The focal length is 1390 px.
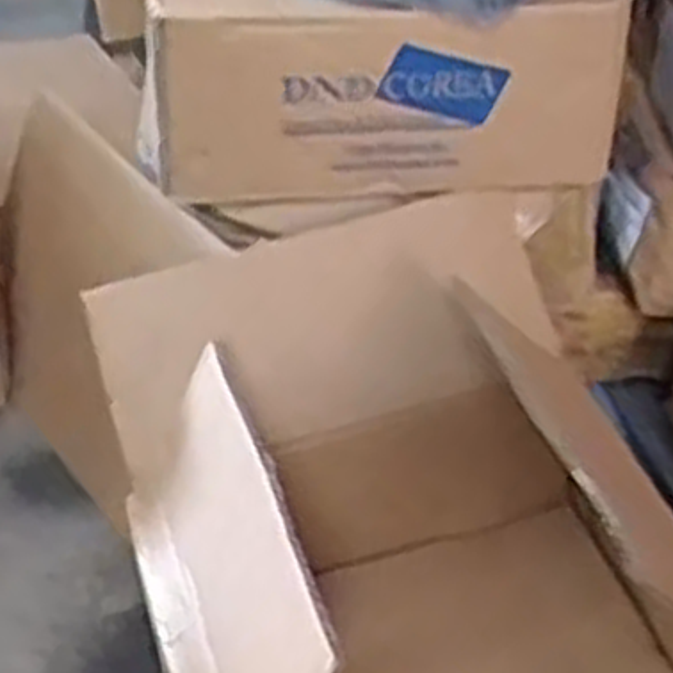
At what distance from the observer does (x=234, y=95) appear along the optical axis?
0.93m

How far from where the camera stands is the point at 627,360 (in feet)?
3.78

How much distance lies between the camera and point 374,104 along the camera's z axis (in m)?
0.94

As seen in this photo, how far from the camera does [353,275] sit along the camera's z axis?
0.97 m

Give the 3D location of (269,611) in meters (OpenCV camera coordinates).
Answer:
(-0.035, 0.142, 0.727)

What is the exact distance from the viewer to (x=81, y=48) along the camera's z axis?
1570mm

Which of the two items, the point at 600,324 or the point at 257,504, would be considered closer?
the point at 257,504

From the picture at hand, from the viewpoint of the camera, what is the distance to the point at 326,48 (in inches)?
35.68

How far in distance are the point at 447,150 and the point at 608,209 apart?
206 millimetres

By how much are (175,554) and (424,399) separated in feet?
0.80

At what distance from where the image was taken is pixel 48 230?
3.705ft

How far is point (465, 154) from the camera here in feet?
3.19

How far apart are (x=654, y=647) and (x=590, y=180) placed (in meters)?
0.33

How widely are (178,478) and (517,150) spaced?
33.3 centimetres

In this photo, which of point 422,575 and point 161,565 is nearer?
point 161,565

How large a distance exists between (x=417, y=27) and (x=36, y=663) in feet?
1.66

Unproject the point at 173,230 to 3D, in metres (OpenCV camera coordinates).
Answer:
(-0.118, -0.076, 0.996)

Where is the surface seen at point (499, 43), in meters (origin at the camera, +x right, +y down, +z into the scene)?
(0.107, -0.192, 0.906)

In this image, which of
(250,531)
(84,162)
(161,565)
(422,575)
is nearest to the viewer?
(250,531)

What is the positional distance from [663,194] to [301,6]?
30.8 centimetres

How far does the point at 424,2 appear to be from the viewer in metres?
0.89

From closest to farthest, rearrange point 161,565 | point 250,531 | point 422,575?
point 250,531, point 161,565, point 422,575

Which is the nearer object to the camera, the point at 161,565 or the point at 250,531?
the point at 250,531
